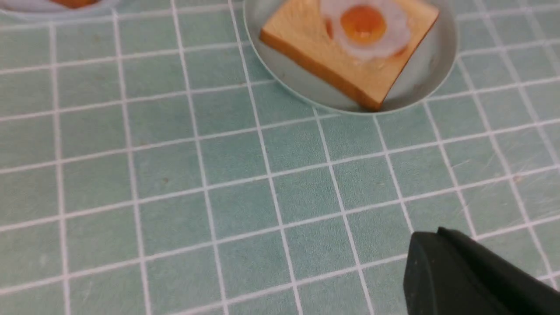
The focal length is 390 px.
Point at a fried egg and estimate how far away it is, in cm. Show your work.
Position in the image: (368, 29)
Edge pixels: (327, 30), (409, 30)
Size in the image = 409 − 327 = 82 px
Actual size ≈ 6.7 cm
Depth = focal length × actual size / size in the image = 390 × 6.7 / 82 = 31.9 cm
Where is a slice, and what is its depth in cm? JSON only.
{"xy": [294, 33], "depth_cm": 32.4}
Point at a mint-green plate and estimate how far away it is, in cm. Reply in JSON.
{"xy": [426, 70], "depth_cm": 35.7}
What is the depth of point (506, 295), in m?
0.085
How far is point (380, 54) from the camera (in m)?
0.320
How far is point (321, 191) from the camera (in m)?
0.304
